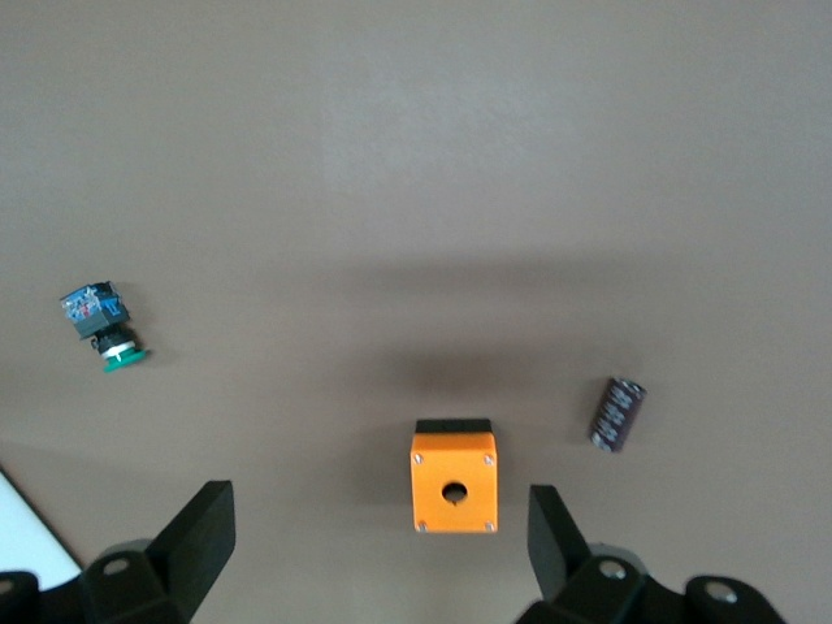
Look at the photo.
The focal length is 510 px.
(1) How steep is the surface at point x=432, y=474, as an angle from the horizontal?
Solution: roughly 3 degrees
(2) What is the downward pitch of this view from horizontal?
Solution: roughly 75 degrees
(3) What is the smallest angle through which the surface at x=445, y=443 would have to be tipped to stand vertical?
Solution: roughly 0 degrees
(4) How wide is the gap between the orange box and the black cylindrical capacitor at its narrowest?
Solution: roughly 3.5 in
